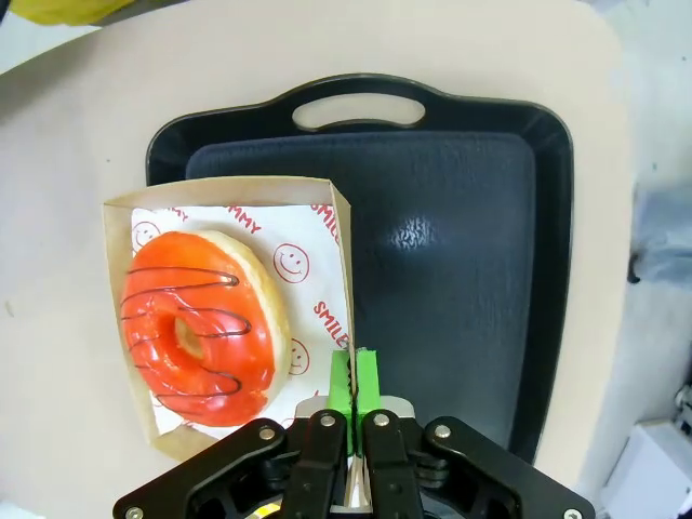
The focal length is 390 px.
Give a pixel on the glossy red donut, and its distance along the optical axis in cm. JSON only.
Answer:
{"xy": [198, 323], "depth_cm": 14.1}

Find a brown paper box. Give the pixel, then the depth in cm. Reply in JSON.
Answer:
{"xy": [125, 224], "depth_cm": 16.6}

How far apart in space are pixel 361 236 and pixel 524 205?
0.12 m

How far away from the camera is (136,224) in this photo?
16.7 cm

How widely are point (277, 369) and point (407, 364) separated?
6.40 inches

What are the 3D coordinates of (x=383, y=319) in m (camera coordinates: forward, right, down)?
(0.279, 0.026, 0.036)

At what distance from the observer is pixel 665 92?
0.98 meters

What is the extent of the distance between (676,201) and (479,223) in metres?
1.37

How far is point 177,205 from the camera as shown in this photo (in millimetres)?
160

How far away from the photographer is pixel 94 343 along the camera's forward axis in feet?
0.97

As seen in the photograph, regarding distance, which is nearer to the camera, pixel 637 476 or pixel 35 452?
pixel 35 452

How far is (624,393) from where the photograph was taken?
1.26 metres

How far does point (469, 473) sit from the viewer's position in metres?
0.08

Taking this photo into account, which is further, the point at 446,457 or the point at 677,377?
the point at 677,377

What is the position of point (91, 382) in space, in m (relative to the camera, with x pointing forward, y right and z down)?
(0.307, -0.243, 0.108)

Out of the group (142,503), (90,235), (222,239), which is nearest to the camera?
(142,503)

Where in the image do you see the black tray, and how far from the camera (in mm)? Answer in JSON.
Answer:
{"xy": [454, 250], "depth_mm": 267}

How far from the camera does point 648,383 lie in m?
1.25

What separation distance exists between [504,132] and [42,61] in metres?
0.39

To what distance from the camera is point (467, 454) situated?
8.6cm
